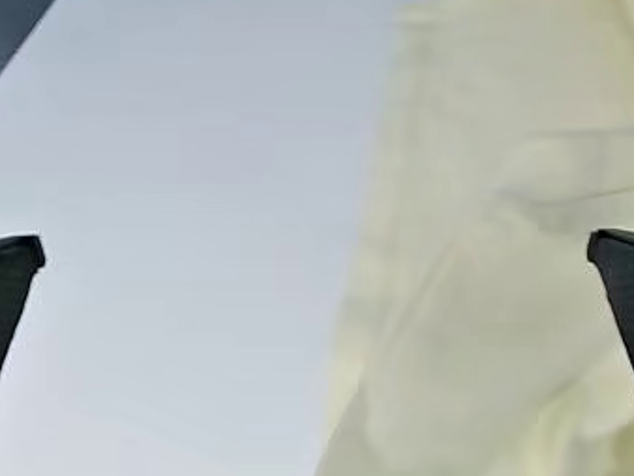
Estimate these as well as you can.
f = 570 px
Operator: Estimate how far from the lens pixel x=537, y=441 is. No need to be exact. Write numbers in words.
Robot: Seventeen centimetres
Operator: What is the true 3D distance from pixel x=537, y=441 to pixel x=377, y=119? No need to be exact. Write numbers in words.
Robot: Nineteen centimetres
Operator: Is pixel x=377, y=119 located more distant from the camera compared to pixel x=377, y=360? True or false?
Robot: True
Operator: I want to know how far pixel x=473, y=227 is from the camera. No need to be exact. Write numbers in words.
Robot: Twenty-three centimetres
Operator: How much is the distance from pixel x=473, y=227 to pixel x=449, y=40? No need to be exact. Write numbers in words.
Robot: Fourteen centimetres
Operator: How far from the camera would you say pixel x=286, y=347 is? No need to be exact. Write numbers in words.
Robot: Twenty-four centimetres
